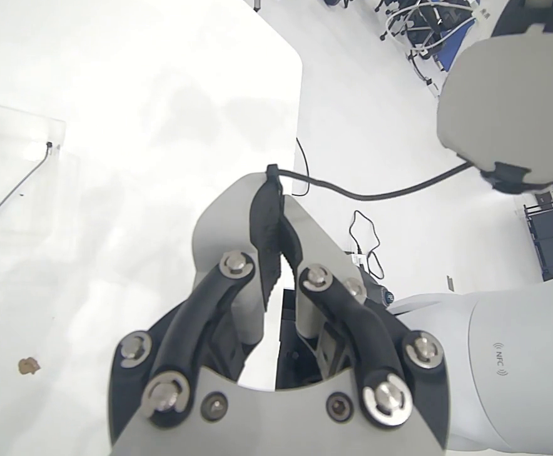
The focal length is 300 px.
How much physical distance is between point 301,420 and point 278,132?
17.56 inches

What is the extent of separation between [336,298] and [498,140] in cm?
6.5

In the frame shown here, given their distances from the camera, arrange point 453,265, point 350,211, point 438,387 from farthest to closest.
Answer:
point 453,265 → point 350,211 → point 438,387

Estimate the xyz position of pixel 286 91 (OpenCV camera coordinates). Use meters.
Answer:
(0.018, -0.242, 0.508)

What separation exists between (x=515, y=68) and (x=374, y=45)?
339.6cm

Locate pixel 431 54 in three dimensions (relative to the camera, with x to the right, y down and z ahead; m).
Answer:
(1.979, -2.214, 3.553)

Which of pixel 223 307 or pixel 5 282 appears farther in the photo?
pixel 5 282

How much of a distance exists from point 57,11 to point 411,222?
254.6cm

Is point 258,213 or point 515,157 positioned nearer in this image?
point 515,157

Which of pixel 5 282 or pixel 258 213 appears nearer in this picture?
pixel 258 213

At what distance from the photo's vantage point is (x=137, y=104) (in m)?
0.309

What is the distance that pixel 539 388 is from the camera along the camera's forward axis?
1.068 feet

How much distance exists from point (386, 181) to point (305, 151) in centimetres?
90.1

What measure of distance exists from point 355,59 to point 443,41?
1.786 m

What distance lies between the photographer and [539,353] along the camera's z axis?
33.4 centimetres

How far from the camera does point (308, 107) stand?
187.2cm

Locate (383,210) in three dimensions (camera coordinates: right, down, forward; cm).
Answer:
(78.4, -12.8, 219.7)

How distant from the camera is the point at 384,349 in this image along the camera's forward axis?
0.071 meters

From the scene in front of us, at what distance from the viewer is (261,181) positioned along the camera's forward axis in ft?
0.391

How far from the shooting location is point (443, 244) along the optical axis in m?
2.730

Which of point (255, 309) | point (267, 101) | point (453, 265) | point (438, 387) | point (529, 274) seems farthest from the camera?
point (529, 274)

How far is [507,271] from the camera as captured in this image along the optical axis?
3.745m

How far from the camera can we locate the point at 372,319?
79 millimetres
